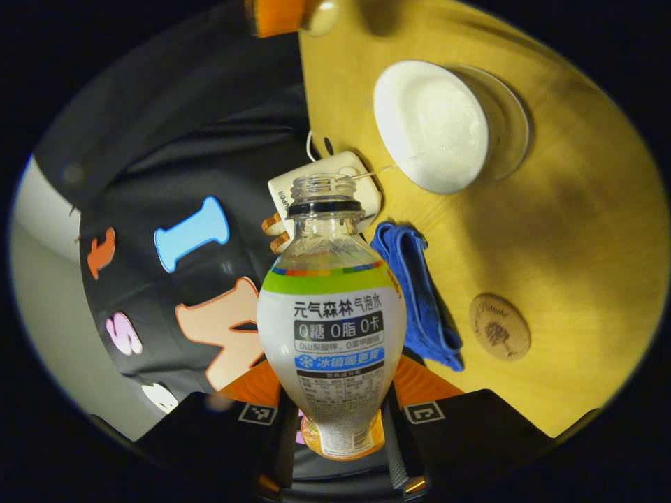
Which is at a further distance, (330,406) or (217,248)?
(217,248)

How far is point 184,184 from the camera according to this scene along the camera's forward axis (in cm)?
61.1

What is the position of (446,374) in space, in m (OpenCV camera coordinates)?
(0.278, 0.352, 0.432)

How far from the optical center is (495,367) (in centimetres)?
21.7

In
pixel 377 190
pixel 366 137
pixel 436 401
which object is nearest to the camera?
pixel 436 401

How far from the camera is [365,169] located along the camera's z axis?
35.7cm

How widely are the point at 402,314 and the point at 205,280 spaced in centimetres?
68.8

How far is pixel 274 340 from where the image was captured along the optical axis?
7.3 cm

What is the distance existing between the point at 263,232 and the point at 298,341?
617 mm

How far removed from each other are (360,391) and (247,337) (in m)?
0.623

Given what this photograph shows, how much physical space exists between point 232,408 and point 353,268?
8.3 cm

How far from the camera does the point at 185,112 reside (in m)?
0.522

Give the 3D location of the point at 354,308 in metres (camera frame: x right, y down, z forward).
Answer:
(0.006, 0.021, 0.072)

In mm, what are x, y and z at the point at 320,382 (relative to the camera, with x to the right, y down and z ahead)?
(-6, 55, 70)

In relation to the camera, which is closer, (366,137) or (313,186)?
(313,186)

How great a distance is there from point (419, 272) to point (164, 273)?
76.5cm

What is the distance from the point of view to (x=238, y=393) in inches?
3.01

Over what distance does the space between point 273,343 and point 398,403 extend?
0.061 meters

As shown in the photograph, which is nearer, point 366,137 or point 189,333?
point 366,137

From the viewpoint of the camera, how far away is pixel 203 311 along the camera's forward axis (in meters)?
0.589

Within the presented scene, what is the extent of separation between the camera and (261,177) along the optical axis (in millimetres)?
643

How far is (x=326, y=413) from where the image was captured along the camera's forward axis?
0.253 ft

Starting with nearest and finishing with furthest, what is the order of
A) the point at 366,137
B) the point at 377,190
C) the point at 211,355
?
1. the point at 366,137
2. the point at 377,190
3. the point at 211,355
